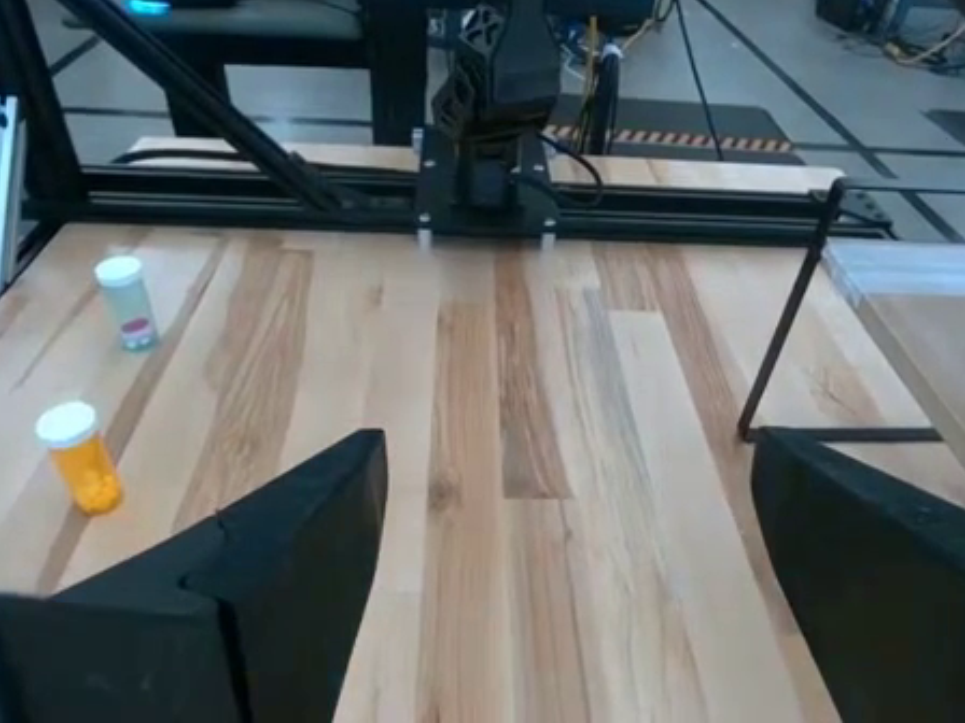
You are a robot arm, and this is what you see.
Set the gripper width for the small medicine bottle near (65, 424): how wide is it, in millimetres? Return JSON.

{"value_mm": 25}

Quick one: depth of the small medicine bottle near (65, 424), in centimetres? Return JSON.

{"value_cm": 34.0}

